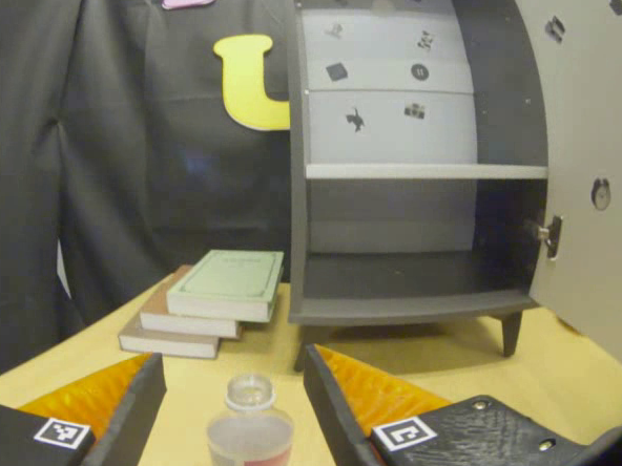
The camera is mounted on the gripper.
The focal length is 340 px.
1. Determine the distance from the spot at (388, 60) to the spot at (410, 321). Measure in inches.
roughly 24.5 in
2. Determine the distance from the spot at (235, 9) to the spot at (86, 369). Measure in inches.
roughly 47.7 in
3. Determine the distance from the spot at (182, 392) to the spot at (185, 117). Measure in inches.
roughly 33.1 in
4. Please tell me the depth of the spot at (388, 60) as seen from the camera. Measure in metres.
I'd say 0.671 m.
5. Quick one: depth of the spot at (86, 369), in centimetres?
It's about 45.7 cm away.
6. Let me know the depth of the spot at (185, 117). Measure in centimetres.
The depth is 89.6 cm.
